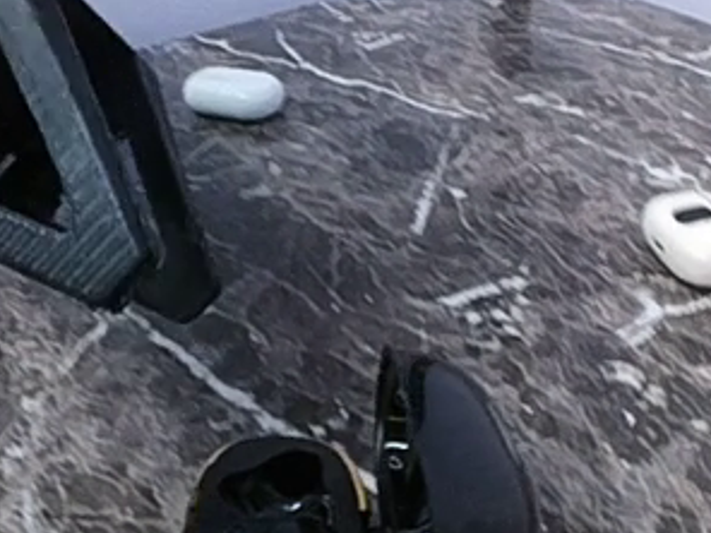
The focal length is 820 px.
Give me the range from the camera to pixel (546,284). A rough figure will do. Estimated at 0.33 m.
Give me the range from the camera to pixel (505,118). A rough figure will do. Estimated at 0.47 m.
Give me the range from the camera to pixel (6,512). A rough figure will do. Estimated at 0.24 m.
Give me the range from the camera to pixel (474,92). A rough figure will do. Estimated at 0.51 m.
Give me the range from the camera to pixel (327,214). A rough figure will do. Estimated at 0.39 m.
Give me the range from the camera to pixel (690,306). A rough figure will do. Estimated at 0.31 m.
